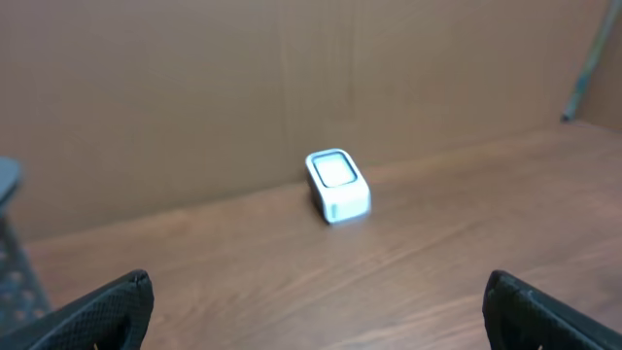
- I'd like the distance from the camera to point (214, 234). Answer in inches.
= 23
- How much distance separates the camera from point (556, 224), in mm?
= 556
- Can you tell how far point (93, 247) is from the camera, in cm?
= 56
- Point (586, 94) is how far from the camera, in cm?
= 88
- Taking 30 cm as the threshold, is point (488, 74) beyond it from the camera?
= Yes
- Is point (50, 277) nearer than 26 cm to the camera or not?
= No
